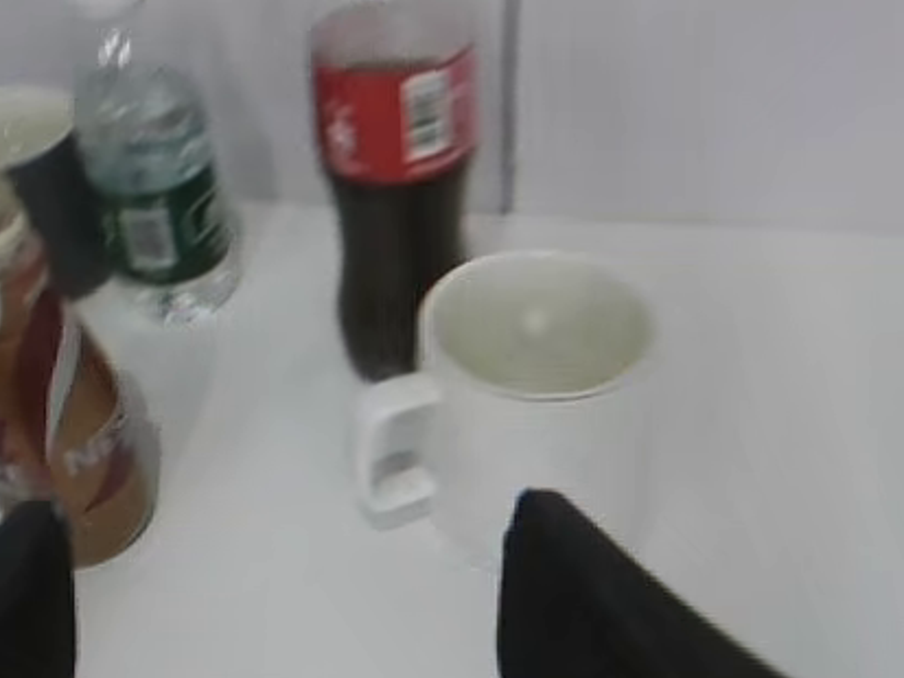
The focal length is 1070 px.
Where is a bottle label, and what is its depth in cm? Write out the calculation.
Pixel: (395, 123)
Edge pixels: (318, 124), (473, 113)
Size in pixels = √((473 − 318)² + (124 − 113)²) = 155 px
Physical size ≈ 5.6 cm
Depth = focal length × physical size ÷ size in pixels = 1070 × 5.6 ÷ 155 = 38.7 cm
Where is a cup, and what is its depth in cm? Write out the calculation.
Pixel: (537, 342)
Edge pixels: (491, 566), (515, 254)
Size in pixels = √((515 − 491)² + (566 − 254)²) = 313 px
Physical size ≈ 11.1 cm
Depth = focal length × physical size ÷ size in pixels = 1070 × 11.1 ÷ 313 = 37.9 cm
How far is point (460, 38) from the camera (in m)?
0.379
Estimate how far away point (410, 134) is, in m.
0.377
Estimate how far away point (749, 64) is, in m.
0.464
